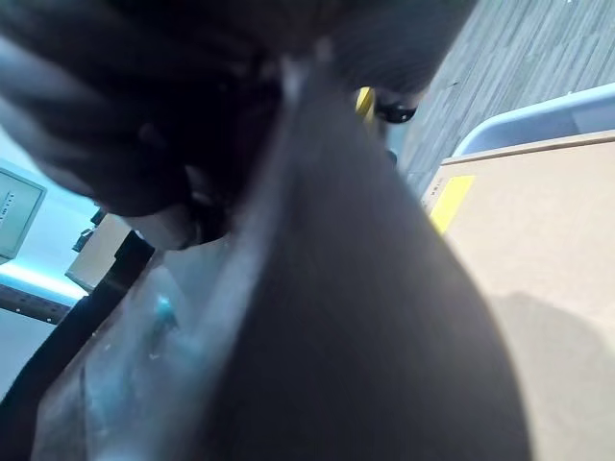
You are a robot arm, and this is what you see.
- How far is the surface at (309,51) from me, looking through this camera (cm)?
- approximately 5.8 centimeters
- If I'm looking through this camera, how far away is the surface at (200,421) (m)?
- approximately 0.069 meters
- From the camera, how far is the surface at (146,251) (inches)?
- approximately 4.2 inches
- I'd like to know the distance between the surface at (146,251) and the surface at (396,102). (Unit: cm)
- approximately 9.3 centimeters
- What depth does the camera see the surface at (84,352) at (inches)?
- approximately 3.5 inches
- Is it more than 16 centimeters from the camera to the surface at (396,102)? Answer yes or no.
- no
